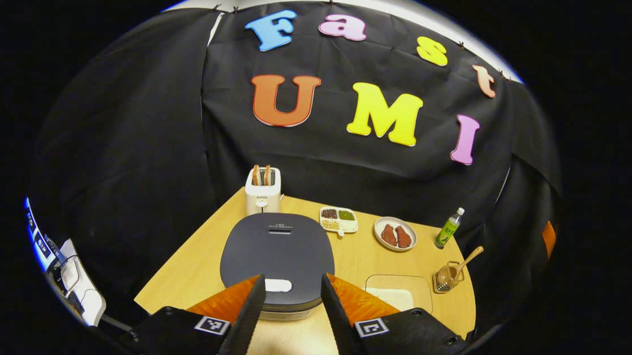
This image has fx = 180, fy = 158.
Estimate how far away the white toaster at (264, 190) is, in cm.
60.2
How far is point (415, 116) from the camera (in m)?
0.605
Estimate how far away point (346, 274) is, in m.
0.464
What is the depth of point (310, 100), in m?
0.664
